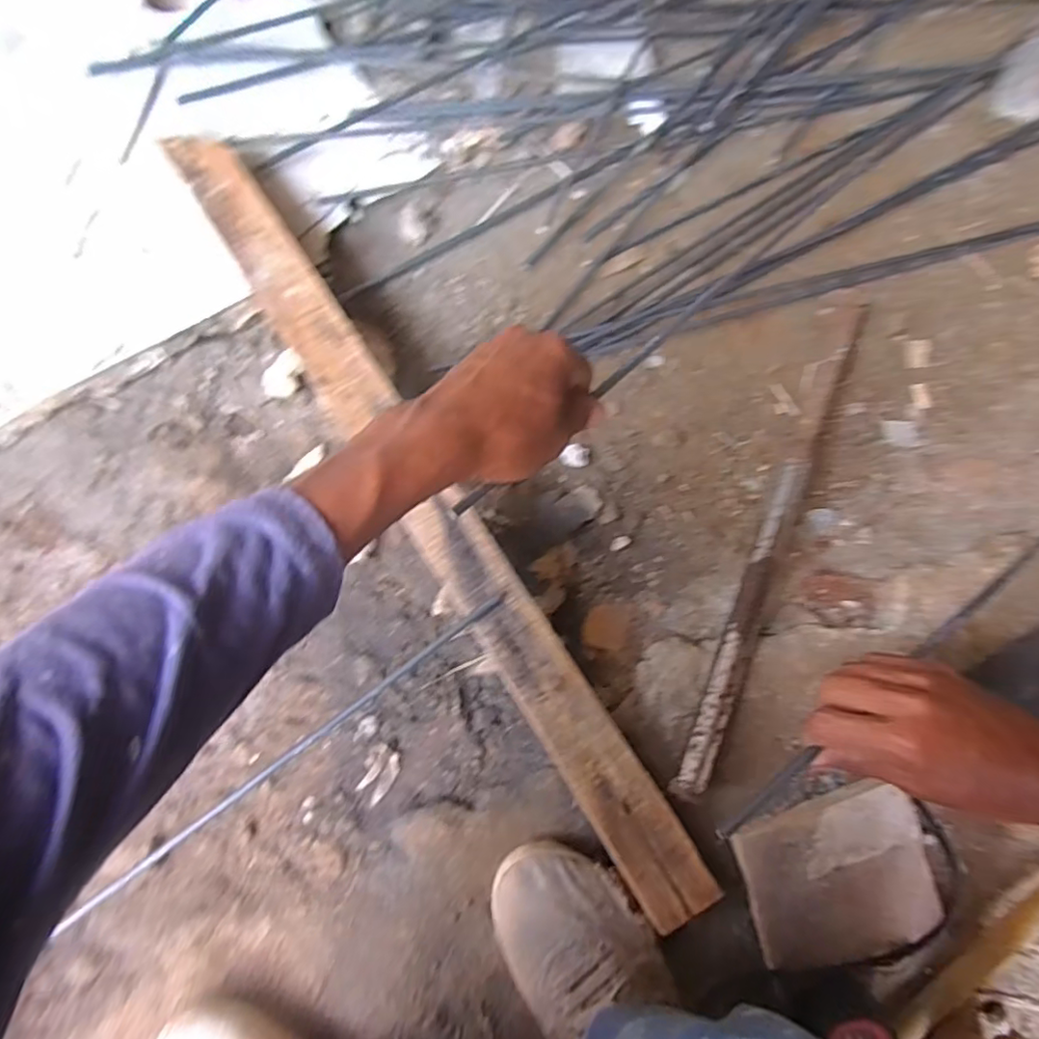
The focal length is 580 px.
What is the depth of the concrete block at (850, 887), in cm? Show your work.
Opposite edges: (748, 903), (926, 852)
Real size: about 15.3 cm
Apparent size = sqrt((926 - 748)^2 + (903 - 852)^2) = 185 px
Distance = focal length * real size / apparent size = 580 * 15.3 / 185 = 48.0 cm
